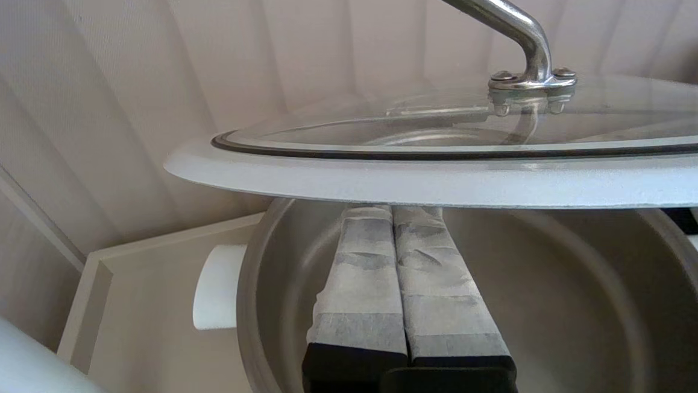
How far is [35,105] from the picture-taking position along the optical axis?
0.37 metres

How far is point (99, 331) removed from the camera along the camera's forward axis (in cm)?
41.3

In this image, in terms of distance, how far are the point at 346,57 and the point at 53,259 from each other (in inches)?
15.58

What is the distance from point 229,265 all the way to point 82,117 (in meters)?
0.22

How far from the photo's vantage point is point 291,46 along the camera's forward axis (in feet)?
1.28

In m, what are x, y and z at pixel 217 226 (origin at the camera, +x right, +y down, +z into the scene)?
(-0.156, 0.035, 0.472)

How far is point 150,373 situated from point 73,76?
282 mm

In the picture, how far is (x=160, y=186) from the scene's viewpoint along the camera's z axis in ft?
1.48

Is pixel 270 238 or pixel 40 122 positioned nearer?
pixel 270 238

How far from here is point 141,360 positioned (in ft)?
1.26

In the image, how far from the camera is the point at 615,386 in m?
0.29

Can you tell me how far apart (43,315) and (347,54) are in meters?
0.41

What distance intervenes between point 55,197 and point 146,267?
120mm

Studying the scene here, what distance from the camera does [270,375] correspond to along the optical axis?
0.24m

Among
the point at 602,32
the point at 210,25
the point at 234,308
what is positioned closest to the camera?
the point at 234,308

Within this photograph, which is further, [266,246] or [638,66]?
[638,66]

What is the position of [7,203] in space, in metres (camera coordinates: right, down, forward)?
(-0.347, 0.007, 0.406)

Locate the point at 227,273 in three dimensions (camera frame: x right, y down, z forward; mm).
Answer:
(-98, 63, 322)

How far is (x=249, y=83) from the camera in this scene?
0.41 metres

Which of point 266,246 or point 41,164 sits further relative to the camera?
point 41,164

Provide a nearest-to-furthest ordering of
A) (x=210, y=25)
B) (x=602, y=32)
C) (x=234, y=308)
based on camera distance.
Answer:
(x=234, y=308), (x=210, y=25), (x=602, y=32)

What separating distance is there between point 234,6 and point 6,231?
12.44 inches

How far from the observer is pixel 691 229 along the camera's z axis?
36.4 cm
